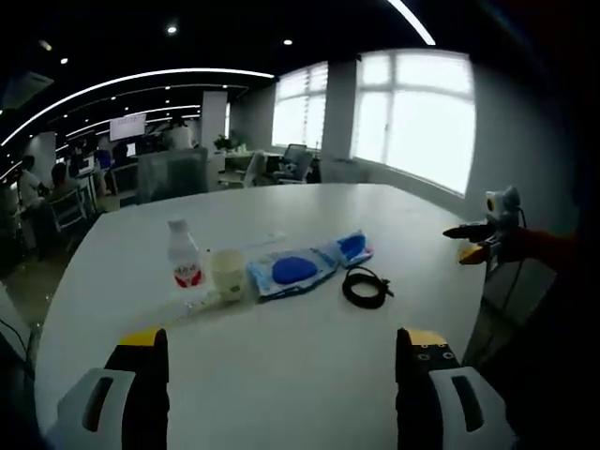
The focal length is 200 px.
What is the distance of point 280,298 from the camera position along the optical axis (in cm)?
37.1

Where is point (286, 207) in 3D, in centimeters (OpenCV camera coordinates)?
(-2.5, -11.5, 77.0)

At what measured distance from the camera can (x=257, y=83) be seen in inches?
162.51

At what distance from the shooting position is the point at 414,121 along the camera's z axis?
170.7 cm

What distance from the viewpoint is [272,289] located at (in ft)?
1.220

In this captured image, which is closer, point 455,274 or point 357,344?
point 357,344

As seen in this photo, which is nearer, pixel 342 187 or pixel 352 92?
pixel 342 187

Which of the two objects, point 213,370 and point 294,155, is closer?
point 213,370

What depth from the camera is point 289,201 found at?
2.747ft

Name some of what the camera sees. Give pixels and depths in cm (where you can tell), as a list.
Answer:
- coiled black cable [366,288]
- red label [186,271]: 28.5 cm
- paper cup [228,274]: 32.2 cm
- flat clear wrapper [197,303]
- white table [281,356]: 26.4 cm
- blue packet [351,247]: 50.5 cm

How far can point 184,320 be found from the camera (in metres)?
0.302

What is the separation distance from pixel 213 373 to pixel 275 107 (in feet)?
16.175

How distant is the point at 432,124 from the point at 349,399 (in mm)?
2463

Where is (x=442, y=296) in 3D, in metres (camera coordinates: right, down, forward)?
(0.356, 0.140, 0.358)

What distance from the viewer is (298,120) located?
3466 mm

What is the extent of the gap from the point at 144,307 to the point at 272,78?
5254 mm

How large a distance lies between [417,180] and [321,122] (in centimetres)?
197.5

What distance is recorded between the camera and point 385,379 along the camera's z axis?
22.0cm
